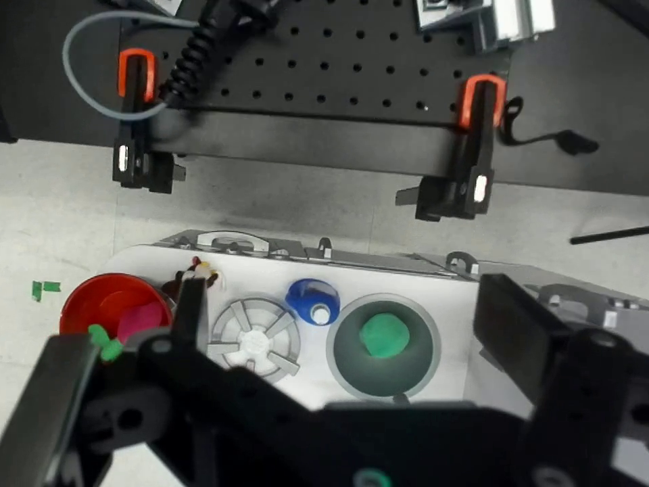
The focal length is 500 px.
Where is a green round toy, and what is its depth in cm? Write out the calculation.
Pixel: (385, 337)
Opposite edges: (372, 316), (397, 353)
Size in the image = √((397 - 372)² + (353 - 316)²) = 45 px
Real size ≈ 6.7 cm
Distance from the camera = focal length · real size / size in the image = 500 · 6.7 / 45 = 74.4 cm
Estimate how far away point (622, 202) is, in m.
1.13
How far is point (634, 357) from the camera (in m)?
0.12
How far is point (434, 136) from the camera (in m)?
0.40
